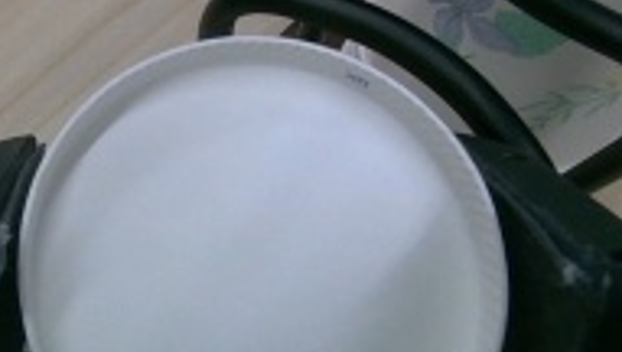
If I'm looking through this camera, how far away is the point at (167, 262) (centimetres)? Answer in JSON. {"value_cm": 7.8}
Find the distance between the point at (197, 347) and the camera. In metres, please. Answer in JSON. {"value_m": 0.075}
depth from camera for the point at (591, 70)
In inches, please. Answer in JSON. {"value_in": 5.8}
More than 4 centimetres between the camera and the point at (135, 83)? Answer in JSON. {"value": true}
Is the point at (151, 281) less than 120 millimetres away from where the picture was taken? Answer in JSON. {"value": true}
